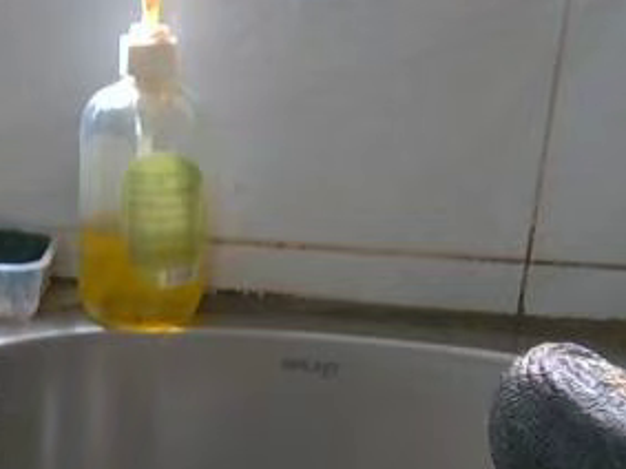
Looking at this photo, what's the depth of the spot at pixel (366,49)? Report lengths in cm. Round it. -> 52 cm
Is the gap between the camera and the spot at pixel (189,352) smaller than 85 cm? Yes or no? -> yes
Tell me the distance between the spot at pixel (189,352) and the spot at pixel (248,237). Report lengths in cm. Round it. -> 9 cm
How far from the spot at pixel (197,445) is the spot at pixel (366,49)? Report lengths in cm. Round it. -> 24 cm
What distance separates the spot at pixel (385,43) from the spot at pixel (275,271)? Report lengths in cm. Round it. -> 15 cm
